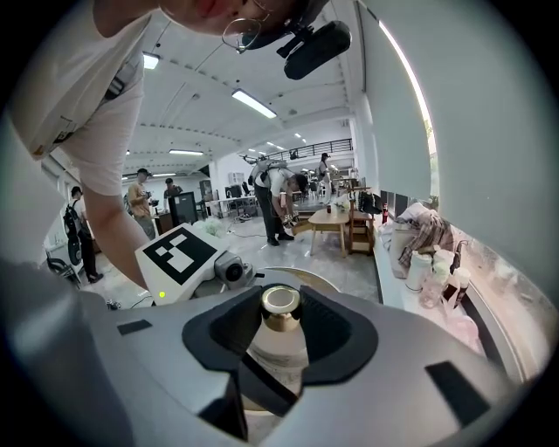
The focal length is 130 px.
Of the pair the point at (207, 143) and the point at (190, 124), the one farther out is the point at (207, 143).
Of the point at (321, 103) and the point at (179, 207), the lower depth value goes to the point at (179, 207).
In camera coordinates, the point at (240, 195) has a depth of 16.1 ft.
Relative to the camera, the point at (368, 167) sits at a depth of 6.1 ft.
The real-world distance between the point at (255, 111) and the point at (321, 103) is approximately 5.0 ft.
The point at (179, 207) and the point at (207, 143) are 9.9 ft apart.
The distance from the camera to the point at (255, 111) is 8.1 ft.
